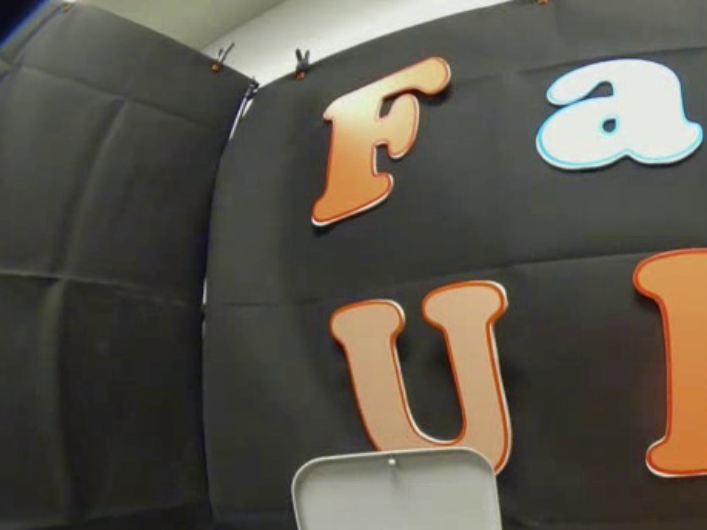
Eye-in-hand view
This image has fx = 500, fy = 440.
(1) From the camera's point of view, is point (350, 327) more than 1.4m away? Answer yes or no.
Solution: no
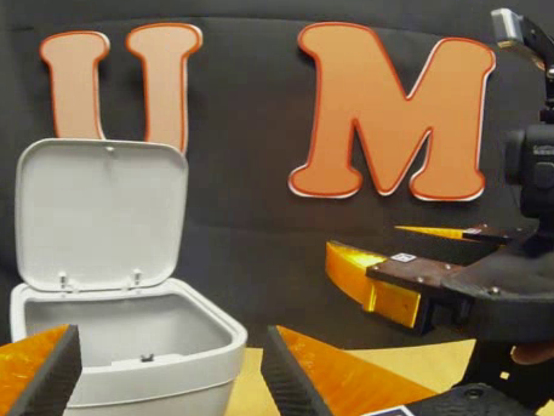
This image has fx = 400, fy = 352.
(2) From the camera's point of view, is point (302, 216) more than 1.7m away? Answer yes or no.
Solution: no
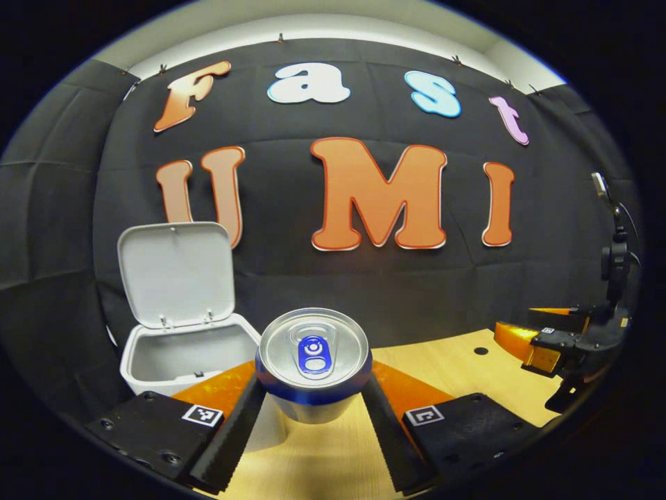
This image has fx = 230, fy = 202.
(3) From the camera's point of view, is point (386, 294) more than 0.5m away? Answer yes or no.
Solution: yes
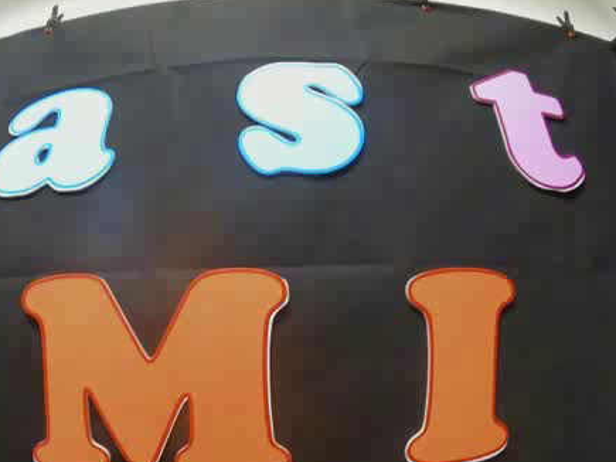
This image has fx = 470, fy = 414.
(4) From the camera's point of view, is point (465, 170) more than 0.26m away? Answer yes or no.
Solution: yes
